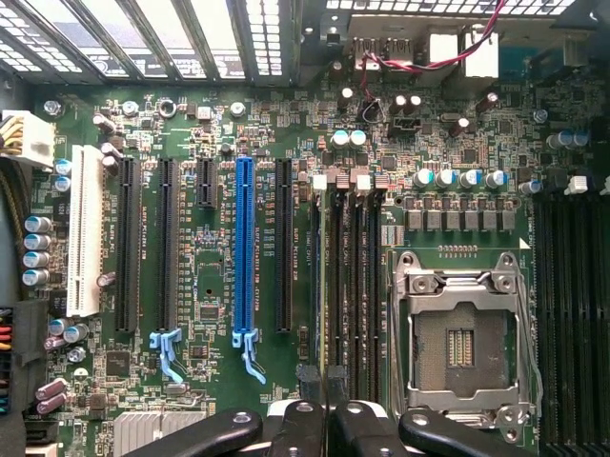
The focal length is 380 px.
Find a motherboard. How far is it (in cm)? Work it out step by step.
Location: (238, 242)
Edges: (31, 267), (538, 261)
Size in the image = sqrt((538 - 31)^2 + (267 - 261)^2) = 507 px
Real size: about 27.4 cm
Distance from the camera = focal length * real size / size in the image = 380 * 27.4 / 507 = 20.5 cm
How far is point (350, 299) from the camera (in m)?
0.203
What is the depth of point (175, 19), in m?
0.151
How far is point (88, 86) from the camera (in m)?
0.206
